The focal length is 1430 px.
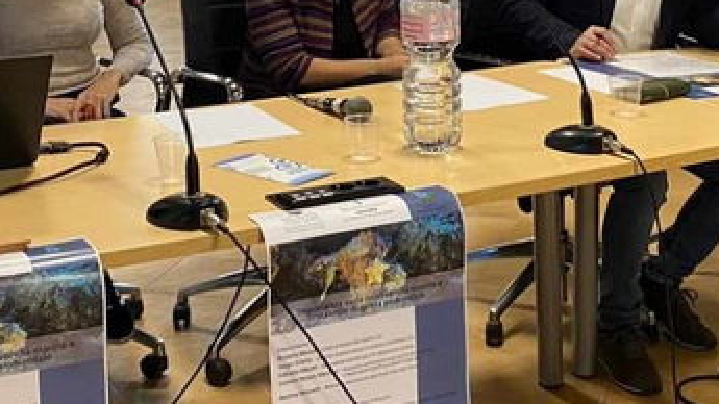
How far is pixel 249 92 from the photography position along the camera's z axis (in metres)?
3.05

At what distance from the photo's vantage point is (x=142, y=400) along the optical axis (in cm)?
277

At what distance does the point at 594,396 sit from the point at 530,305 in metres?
0.54

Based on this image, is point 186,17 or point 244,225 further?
point 186,17

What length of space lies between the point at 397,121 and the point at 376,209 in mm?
497

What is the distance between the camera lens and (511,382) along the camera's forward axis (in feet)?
9.24

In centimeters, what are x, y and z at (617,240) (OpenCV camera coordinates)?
(50, 7, 275)

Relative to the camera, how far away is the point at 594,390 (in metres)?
2.76

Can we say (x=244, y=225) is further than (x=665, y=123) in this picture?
No

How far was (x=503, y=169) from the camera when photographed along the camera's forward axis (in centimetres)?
189

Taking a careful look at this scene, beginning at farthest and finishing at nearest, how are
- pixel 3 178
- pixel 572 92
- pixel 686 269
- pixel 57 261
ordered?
1. pixel 686 269
2. pixel 572 92
3. pixel 3 178
4. pixel 57 261

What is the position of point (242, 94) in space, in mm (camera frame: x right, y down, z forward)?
(-234, -216, 2863)

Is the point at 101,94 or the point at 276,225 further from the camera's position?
the point at 101,94

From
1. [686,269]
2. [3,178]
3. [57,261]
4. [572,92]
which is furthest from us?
[686,269]

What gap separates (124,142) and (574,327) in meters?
1.15

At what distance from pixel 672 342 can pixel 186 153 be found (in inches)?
53.8

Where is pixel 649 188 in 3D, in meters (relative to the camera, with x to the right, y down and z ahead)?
(0.55, -0.03, 2.69)

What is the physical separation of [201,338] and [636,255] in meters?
0.97

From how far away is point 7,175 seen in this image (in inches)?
75.5

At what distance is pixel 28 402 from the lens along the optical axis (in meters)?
1.54

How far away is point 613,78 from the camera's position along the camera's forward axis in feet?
8.20

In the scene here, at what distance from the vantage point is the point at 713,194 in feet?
9.23

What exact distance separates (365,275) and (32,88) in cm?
52
